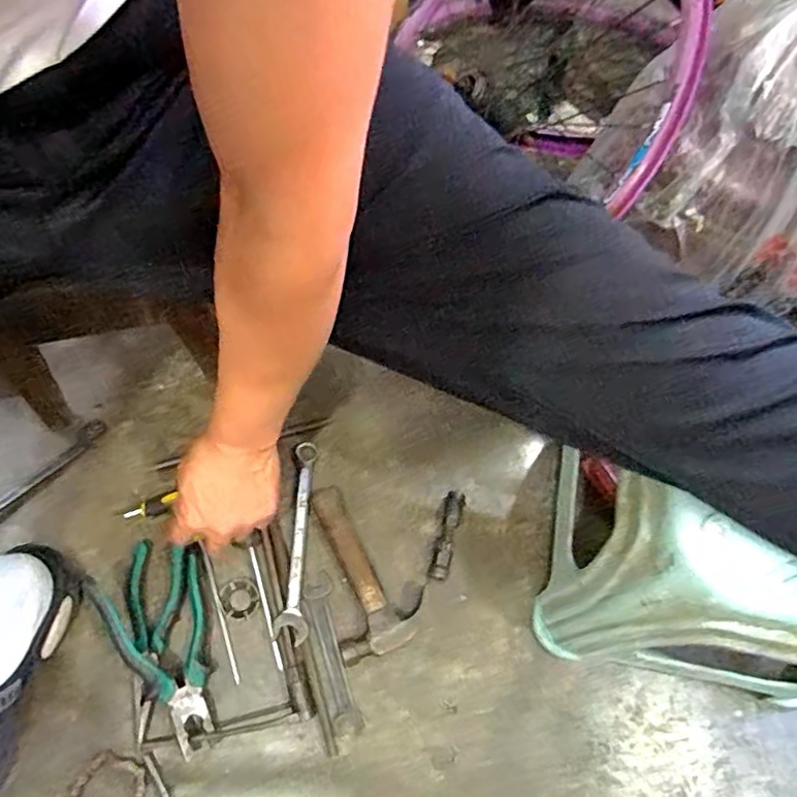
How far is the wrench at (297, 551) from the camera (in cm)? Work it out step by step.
Edges: (303, 442), (294, 645)
Real size parallel to the image plane ≈ 21.4 cm
Size in pixels = sqrt((303 - 294)^2 + (645 - 442)^2) = 203 px
Focal length ≈ 610 px
Depth = focal length * real size / size in pixels = 610 * 21.4 / 203 = 64.3 cm
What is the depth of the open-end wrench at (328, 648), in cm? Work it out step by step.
Edges: (308, 582), (346, 736)
Real size parallel to the image plane ≈ 15.7 cm
Size in pixels = sqrt((346 - 308)^2 + (736 - 582)^2) = 159 px
Depth = focal length * real size / size in pixels = 610 * 15.7 / 159 = 60.2 cm
